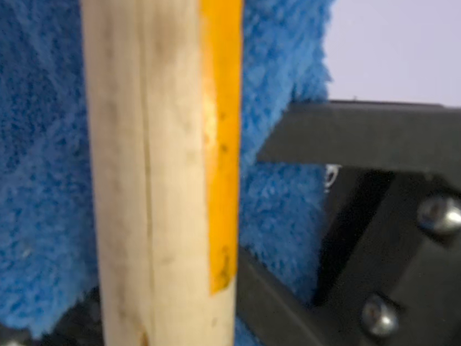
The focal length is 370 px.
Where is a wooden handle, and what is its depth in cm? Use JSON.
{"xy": [160, 172], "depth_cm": 5.6}
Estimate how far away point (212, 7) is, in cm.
5.3
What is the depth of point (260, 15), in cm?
6.4
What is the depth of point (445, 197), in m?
0.07
